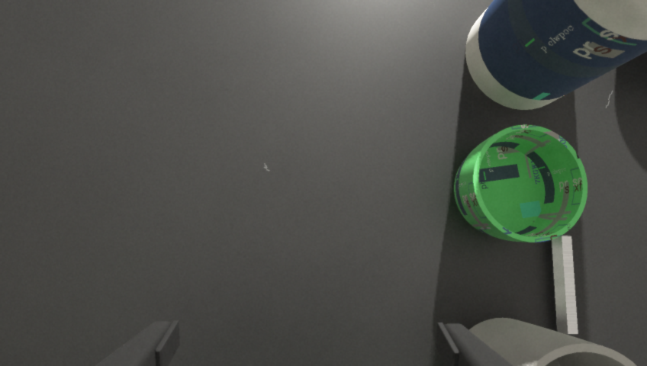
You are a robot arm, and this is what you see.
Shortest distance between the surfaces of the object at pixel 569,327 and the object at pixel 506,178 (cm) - 0.9 centimeters
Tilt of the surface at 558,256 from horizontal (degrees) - 59 deg
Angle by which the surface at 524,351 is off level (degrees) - 90 deg
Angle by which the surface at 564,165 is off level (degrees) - 88 deg
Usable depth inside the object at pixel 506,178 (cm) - 2.4 centimeters
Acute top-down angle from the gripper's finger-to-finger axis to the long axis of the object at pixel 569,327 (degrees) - 90 deg
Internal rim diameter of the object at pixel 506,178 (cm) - 4.6 centimeters
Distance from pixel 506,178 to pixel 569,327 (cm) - 7.3 centimeters
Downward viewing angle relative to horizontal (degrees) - 81 deg
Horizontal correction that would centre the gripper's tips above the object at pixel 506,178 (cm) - 11.0 centimeters
